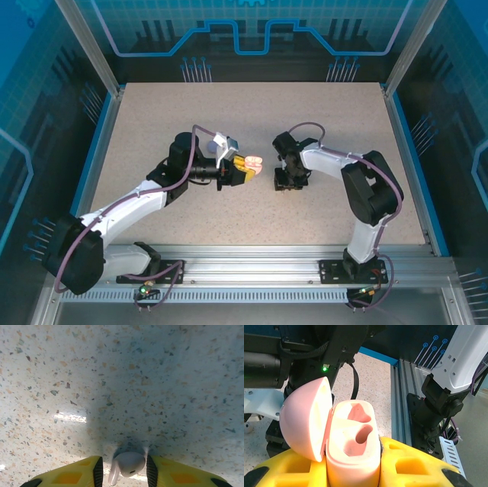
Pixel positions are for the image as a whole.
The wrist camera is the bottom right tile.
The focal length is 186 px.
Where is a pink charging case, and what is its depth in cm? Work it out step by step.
Position in the image: (353, 456)
Edge pixels: (295, 389), (378, 476)
Size in pixels = √((378 − 295)² + (476 − 389)²) = 120 px
Physical size ≈ 4.5 cm
Depth = focal length × physical size ÷ size in pixels = 186 × 4.5 ÷ 120 = 7.0 cm
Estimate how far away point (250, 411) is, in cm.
23.4
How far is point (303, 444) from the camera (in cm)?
6.1
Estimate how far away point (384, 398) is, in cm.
51.4
